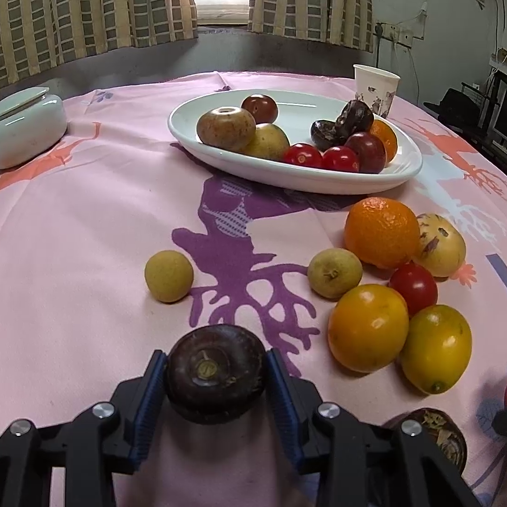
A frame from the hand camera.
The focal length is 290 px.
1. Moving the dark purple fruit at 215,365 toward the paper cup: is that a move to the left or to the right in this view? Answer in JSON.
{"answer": "right"}
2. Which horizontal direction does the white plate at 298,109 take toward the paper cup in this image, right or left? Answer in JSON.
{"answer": "right"}
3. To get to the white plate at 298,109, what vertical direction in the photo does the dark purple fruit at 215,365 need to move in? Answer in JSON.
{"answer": "up"}
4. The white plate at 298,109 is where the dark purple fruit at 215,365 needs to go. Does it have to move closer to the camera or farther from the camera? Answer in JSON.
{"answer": "farther"}
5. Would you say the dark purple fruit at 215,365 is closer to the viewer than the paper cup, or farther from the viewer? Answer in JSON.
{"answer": "closer"}
